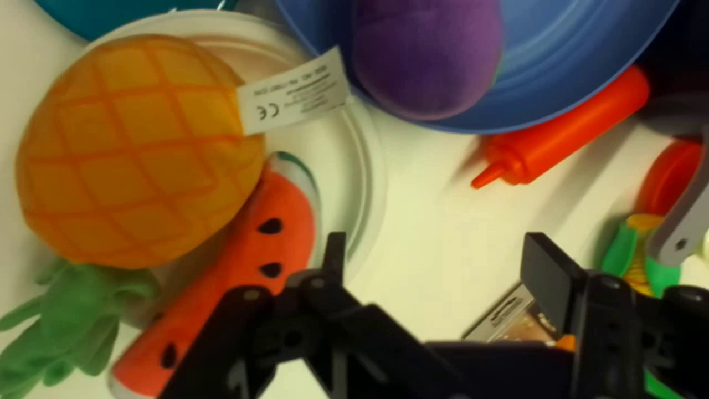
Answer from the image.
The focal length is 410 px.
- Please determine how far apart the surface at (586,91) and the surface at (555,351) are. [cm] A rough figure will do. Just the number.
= 19
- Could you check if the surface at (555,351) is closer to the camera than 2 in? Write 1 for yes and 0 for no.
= 0
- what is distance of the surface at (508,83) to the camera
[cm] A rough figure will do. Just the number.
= 24
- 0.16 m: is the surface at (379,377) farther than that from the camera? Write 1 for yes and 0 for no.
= 0
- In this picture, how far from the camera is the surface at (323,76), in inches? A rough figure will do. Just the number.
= 6
